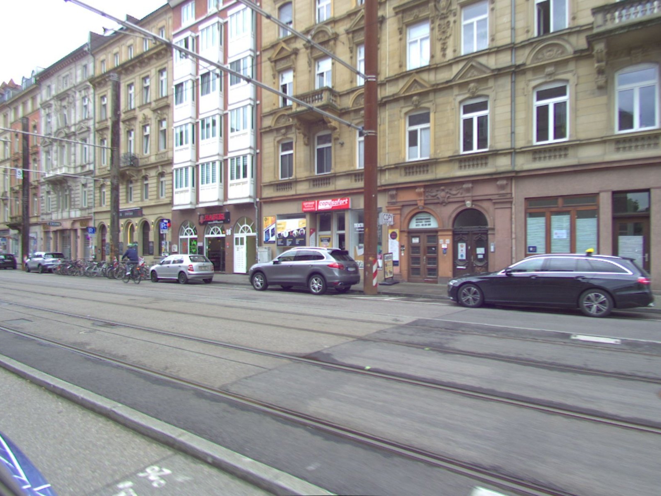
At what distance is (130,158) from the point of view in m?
33.1

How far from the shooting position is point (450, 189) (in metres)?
16.8

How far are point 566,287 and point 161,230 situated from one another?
72.8ft

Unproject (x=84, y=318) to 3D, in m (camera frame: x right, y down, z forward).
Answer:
(-5.45, 1.52, 9.21)

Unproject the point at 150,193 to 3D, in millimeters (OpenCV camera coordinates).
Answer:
(-13314, -3929, 30608)

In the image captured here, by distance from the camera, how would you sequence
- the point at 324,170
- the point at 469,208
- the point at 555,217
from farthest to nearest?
the point at 324,170 → the point at 555,217 → the point at 469,208

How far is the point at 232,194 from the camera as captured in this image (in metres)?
24.5

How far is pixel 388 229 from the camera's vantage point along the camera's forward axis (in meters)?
18.6

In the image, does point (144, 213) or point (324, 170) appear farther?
point (144, 213)

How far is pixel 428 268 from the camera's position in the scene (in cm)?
1772

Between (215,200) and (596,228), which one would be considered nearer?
(596,228)

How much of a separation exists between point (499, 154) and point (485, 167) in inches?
26.6

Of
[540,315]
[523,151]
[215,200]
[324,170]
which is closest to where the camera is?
[540,315]

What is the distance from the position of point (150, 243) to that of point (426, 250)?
2145 cm

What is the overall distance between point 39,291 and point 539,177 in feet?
63.6

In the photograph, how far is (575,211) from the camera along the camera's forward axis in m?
14.4

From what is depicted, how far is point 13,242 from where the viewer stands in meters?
47.7

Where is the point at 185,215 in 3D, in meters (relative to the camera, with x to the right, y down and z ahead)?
(-9.77, -2.13, 27.84)

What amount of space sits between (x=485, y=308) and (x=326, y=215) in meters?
11.8

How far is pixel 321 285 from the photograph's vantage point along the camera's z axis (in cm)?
1498

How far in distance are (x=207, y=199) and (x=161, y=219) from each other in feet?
19.8

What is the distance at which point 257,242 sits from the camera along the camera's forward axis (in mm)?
26756

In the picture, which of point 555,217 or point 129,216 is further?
point 129,216
